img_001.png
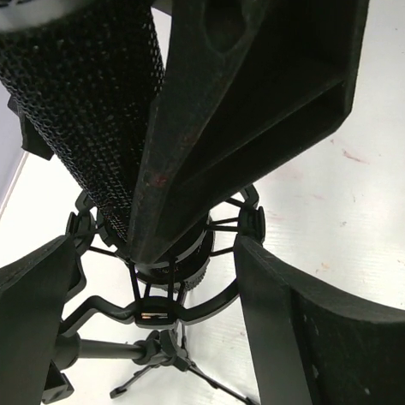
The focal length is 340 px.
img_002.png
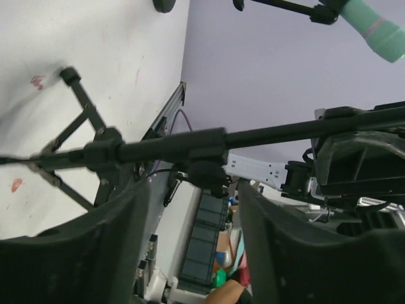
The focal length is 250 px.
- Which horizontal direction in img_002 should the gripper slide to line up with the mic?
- right
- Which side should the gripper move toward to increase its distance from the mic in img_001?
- right
